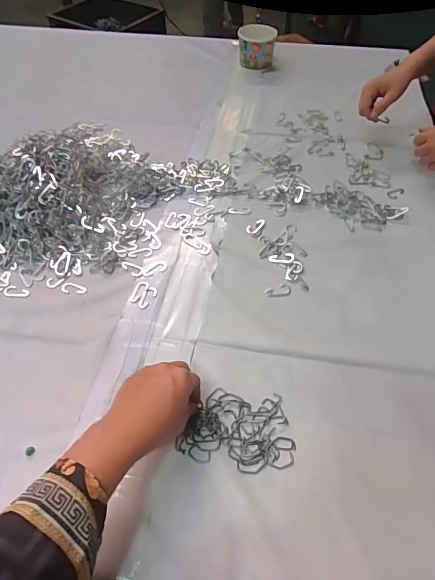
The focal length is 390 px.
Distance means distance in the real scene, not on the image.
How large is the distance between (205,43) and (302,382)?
3.153ft

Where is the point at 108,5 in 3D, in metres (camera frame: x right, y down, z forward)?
(-0.412, -1.073, 1.489)

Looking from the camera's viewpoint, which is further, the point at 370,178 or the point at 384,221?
the point at 370,178

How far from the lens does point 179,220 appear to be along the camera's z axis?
2.162ft

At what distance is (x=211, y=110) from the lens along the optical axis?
2.935 feet

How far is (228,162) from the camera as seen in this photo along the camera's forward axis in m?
0.760

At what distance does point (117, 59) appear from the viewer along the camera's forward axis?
1.004 m

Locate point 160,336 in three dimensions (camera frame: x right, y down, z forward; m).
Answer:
(-0.075, 0.061, 0.521)

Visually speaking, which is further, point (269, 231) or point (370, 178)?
point (370, 178)

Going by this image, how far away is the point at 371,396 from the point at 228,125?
63.3cm

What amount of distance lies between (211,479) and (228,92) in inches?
33.88

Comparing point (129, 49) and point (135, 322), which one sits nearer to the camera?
point (135, 322)

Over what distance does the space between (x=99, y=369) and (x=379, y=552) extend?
0.356m

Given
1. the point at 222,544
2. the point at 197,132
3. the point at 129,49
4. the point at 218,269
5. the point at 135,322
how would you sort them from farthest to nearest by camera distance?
the point at 129,49, the point at 197,132, the point at 218,269, the point at 135,322, the point at 222,544

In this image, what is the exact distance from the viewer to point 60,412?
18.04 inches

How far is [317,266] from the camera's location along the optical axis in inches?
23.57

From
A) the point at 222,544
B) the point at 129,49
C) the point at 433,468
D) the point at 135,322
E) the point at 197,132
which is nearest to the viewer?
the point at 222,544

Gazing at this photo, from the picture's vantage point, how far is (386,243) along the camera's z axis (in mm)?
627

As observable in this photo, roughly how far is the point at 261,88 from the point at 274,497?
2.919 feet

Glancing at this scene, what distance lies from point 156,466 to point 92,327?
8.08 inches

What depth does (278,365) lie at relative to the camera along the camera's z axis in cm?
49.1

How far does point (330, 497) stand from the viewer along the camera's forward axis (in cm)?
40.6

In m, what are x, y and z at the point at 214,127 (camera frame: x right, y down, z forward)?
(-0.006, -0.351, 0.849)
